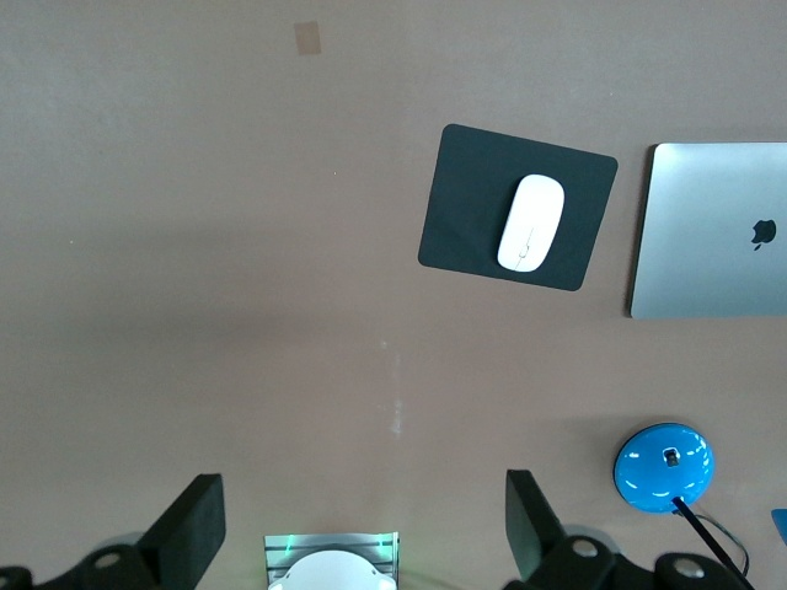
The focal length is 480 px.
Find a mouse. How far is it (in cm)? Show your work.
Position in the image: (531, 221)
Endpoints: (517, 271), (546, 177)
Span in the image = √((546 - 517)² + (271 - 177)²) = 98 px
Actual span ≈ 11.1 cm
Distance = focal length × actual span / span in the image = 480 × 11.1 / 98 = 54.4 cm
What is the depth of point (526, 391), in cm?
63.3
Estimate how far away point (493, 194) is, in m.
0.550
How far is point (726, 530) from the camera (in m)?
0.730
